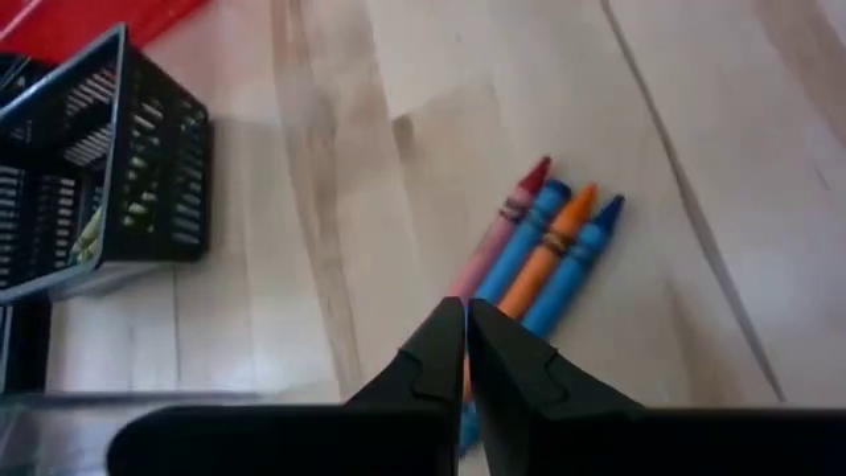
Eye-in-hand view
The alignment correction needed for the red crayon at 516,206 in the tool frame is 1.8 cm to the right and 2.0 cm up.
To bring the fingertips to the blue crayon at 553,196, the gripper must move 2.8 cm to the right, 2.4 cm up and 3.1 cm forward.
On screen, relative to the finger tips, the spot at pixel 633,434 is lower.
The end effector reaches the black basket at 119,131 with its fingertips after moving 13.8 cm to the left, 3.8 cm up and 8.3 cm forward.
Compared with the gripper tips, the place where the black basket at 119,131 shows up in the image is higher.
